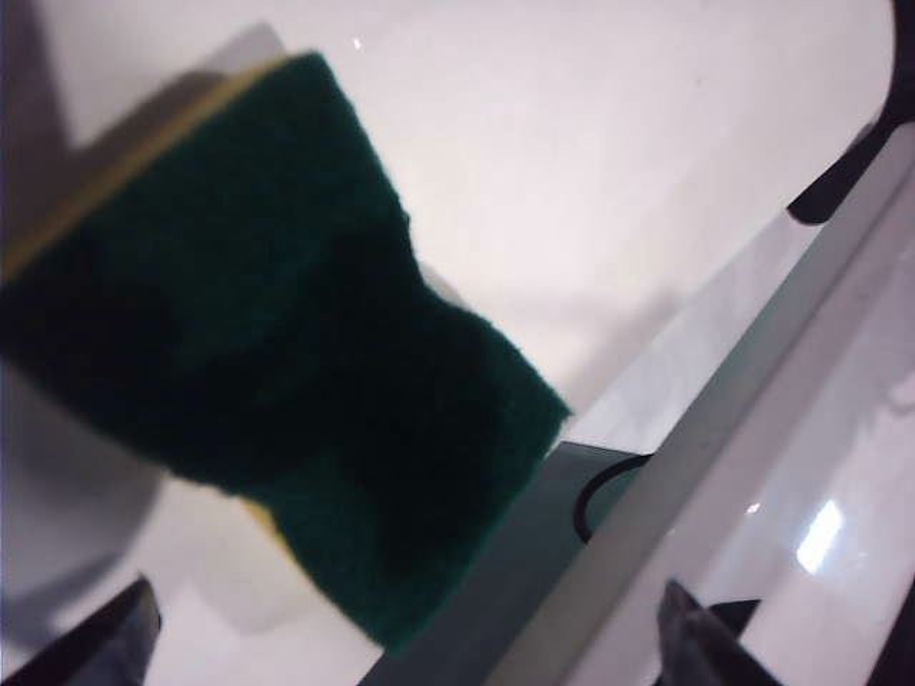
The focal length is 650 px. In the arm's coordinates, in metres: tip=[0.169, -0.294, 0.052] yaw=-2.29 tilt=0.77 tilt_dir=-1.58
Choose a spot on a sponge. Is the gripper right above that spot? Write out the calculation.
Sponge: at (273, 358)
Where the gripper would land: (308, 536)
Offset right in the picture ≈ -0.007 m
Offset up in the picture ≈ 0.034 m
Picture right, in the arm's axes = (cos(yaw), sin(yaw)) = (cos(-2.29), sin(-2.29)) = (-0.659, -0.752)
Picture up, in the arm's axes = (-sin(yaw), cos(yaw)) = (0.752, -0.659)
Move = offset right × picture right + offset up × picture up = -0.007 × (-0.659, -0.752) + 0.034 × (0.752, -0.659) = (0.030, -0.017) m
Goal = tip + move = (0.169, -0.294) + (0.030, -0.017) = (0.199, -0.311) m
Length of the move = √(0.030² + (-0.017)²) = 0.034 m
Lined up (within 0.02 m)? 0.034 ≥ 0.02, so no
